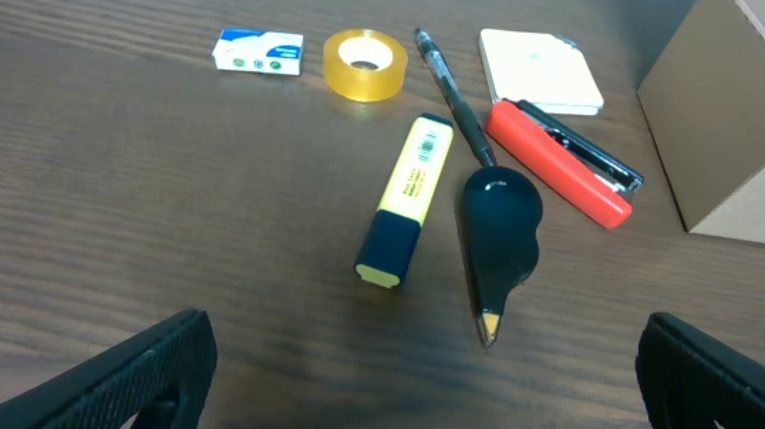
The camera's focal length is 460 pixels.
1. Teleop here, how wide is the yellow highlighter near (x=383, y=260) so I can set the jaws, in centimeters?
Approximately 2.4 centimeters.
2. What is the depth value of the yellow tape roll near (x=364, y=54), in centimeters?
Depth: 31.1 centimeters.
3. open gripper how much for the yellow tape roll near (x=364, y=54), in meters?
Around 0.053 meters across.
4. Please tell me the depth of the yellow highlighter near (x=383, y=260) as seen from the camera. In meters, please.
Depth: 0.216 meters.
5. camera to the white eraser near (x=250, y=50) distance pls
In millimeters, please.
That's 293 millimeters.
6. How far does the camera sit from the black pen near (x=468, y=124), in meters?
0.295 meters from the camera.
